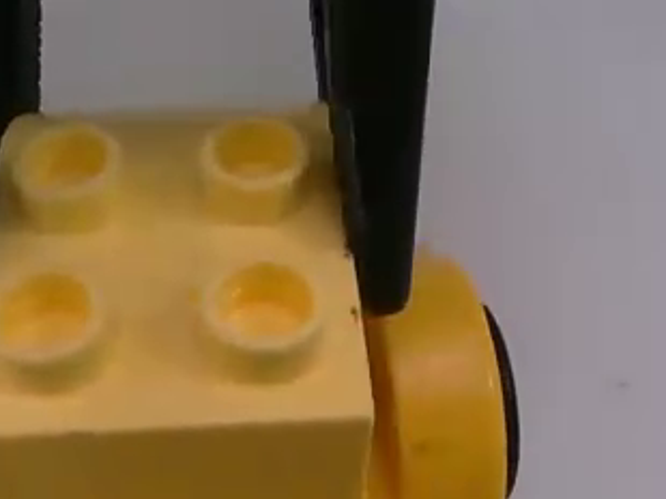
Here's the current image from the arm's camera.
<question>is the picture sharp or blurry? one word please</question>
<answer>blurry</answer>
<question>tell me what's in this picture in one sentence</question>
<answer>a close-up of a pale yellow toy block with round hollow studs between black gripper fingers, with a rounded orange-yellow object beside it on a plain light surface.</answer>
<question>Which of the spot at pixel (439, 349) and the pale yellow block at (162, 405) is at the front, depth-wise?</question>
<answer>The pale yellow block at (162, 405) is closer to the camera.</answer>
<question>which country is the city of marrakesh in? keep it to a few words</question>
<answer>it's in morocco</answer>
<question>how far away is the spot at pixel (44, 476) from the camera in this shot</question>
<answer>Roughly 2.4 in.</answer>
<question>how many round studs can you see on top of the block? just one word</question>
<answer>four</answer>
